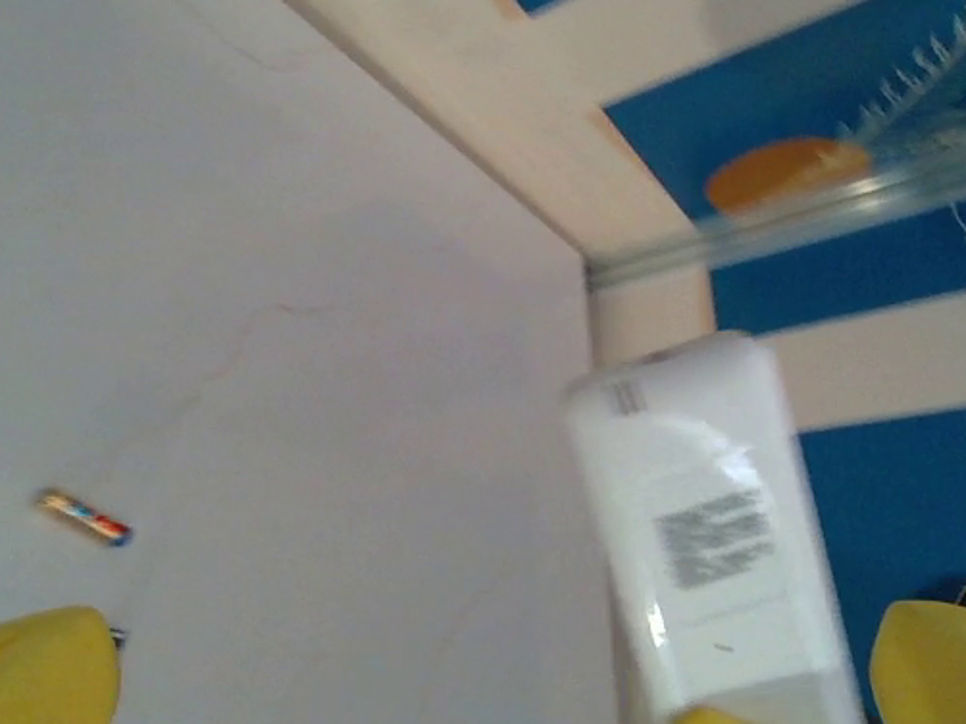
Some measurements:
With depth measured from the camera, does `depth(the batteries at <81, 517>) > depth(the remote control at <709, 536>)` hold?
=> Yes.
When rendering a z-buffer whose values increase with distance from the camera, which has the larger value, the remote control at <709, 536> or the batteries at <81, 517>?
=> The batteries.
After the batteries at <81, 517> and the remote control at <709, 536> trade places, the remote control at <709, 536> ends up on which side of where it started in the image, right or left?
=> Left.
To carry the batteries at <81, 517> over to the remote control at <709, 536>, should the arm head toward the left side of the frame?
=> No.
